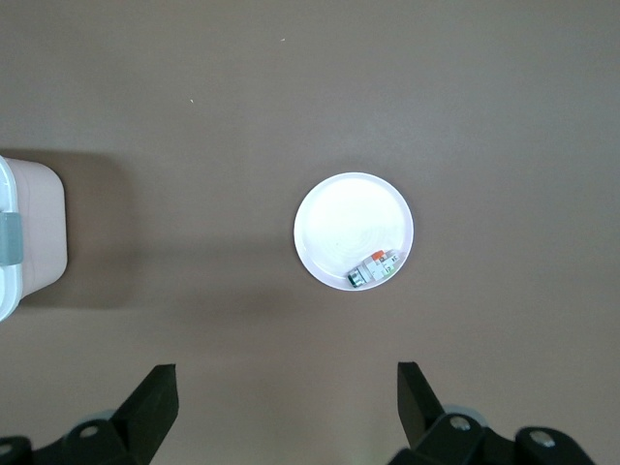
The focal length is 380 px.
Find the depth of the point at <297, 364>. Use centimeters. The estimated depth of the point at <297, 364> from the camera is 62.9 cm.
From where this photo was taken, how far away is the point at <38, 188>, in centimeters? Along the camera's viewing axis, the point at <38, 188> is 52.8 cm out.
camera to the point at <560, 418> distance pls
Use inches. The depth of the point at <560, 418> is 24.7 in.
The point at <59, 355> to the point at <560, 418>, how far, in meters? The distance of the point at <59, 355> from the point at <560, 418> is about 0.860 m.
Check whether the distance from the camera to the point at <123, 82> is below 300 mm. no
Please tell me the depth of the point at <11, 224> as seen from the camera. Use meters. The point at <11, 224> has a depth from the camera of 0.453 m.
